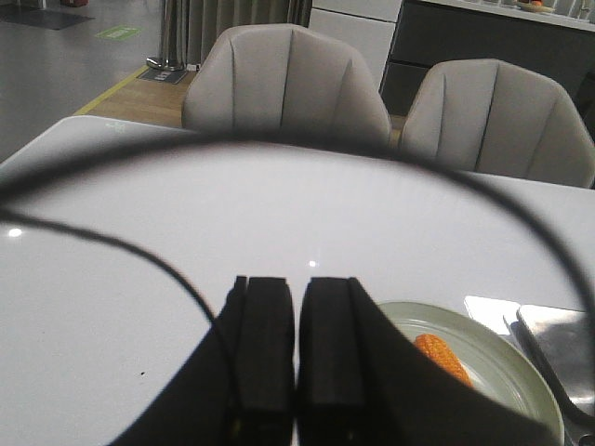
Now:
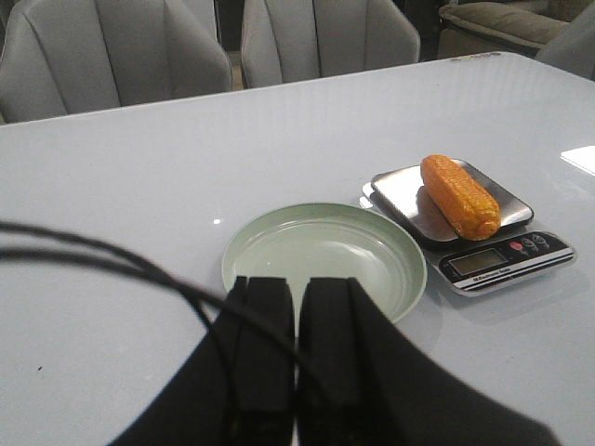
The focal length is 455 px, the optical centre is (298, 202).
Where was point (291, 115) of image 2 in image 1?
[440, 201]
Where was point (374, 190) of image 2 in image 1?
[518, 320]
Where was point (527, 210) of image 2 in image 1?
out of view
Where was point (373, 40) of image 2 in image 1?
[546, 147]
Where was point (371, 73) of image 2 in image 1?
[537, 183]
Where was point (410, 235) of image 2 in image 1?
[550, 390]
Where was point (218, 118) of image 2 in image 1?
[365, 180]
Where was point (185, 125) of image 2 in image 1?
[333, 178]
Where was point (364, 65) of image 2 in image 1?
[528, 169]
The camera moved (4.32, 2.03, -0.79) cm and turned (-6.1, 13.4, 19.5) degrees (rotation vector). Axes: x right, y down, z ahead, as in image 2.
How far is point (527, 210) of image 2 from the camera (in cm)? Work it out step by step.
Match in image 1: out of view, so can't triangulate
Depth ~ 49.6 cm
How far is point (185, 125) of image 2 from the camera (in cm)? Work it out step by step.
Match in image 1: (333, 178)
Lens distortion: small
Without the rotation = (333, 178) rotated by (6.1, -13.4, -19.5) degrees = (209, 137)
Shift in x = 209 - 185 = 24 px
Pixels from centre = 209 - 298 = -89 px
Depth = (focal length * move right - pixels from centre * move ahead) / shift = (455 * 4.32 - (-89) * (-0.79)) / 24 = (1965.6 - 70.31) / 24 = 1895.29 / 24 = 79.0 cm
